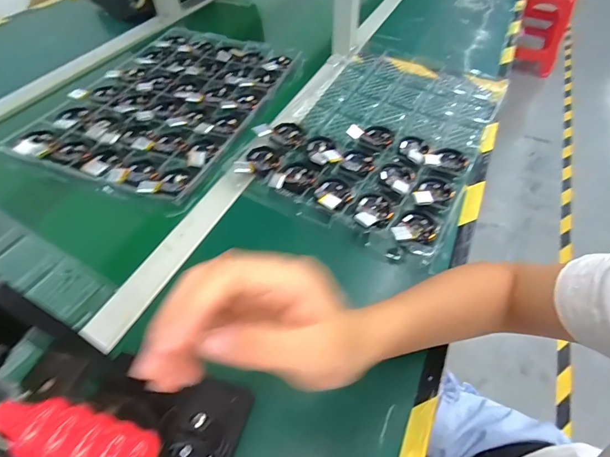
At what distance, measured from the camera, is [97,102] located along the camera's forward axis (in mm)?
615

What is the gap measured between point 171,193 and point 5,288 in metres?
0.311

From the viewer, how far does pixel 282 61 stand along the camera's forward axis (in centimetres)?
68.6

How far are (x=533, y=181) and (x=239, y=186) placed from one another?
1530 mm

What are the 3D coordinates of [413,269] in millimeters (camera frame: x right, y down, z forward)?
(127, 47, 411)

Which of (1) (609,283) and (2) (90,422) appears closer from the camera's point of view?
(2) (90,422)

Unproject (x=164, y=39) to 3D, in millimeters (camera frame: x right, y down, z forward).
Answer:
(-287, -393, 756)

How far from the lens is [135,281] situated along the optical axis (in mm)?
411

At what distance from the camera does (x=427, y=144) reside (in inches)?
20.78

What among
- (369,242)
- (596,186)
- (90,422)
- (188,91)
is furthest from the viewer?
(596,186)

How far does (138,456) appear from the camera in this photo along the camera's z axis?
0.481ft

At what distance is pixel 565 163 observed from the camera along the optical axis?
1597mm

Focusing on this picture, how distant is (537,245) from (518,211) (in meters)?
0.152

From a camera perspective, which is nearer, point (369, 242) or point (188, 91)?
point (369, 242)

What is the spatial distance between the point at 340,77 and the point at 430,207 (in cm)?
34.8

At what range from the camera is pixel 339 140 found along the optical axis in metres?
0.548

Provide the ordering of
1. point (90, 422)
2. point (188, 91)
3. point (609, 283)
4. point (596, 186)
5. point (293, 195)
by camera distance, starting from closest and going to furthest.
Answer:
point (90, 422) < point (609, 283) < point (293, 195) < point (188, 91) < point (596, 186)

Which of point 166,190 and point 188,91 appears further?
point 188,91

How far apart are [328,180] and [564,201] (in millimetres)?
1435

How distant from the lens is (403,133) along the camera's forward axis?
0.554 meters

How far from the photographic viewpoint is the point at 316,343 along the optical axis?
18.4 centimetres

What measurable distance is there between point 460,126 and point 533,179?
1.239 metres

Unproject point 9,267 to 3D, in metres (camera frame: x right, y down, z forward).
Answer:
(-0.326, 0.042, 0.427)
